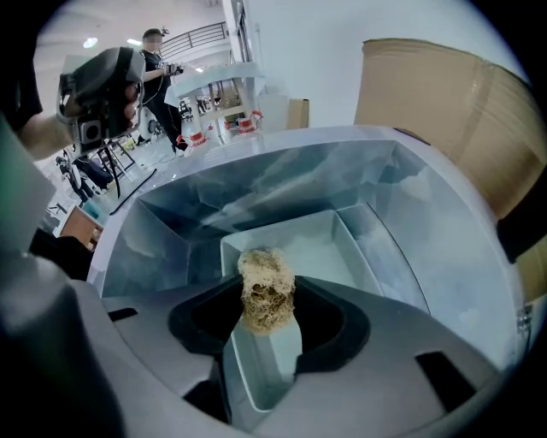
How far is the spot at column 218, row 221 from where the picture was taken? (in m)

Estimated at 0.166 m.

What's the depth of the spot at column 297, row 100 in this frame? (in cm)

Roughly 56.6 cm from the viewpoint.

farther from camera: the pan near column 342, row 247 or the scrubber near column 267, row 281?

The pan, it's more distant.

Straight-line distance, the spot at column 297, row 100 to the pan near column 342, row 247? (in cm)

The distance is about 77.9 cm.

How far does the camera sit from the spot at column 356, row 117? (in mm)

I'd say 303 mm.

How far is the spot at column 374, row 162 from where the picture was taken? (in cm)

Its depth is about 14.5 cm.

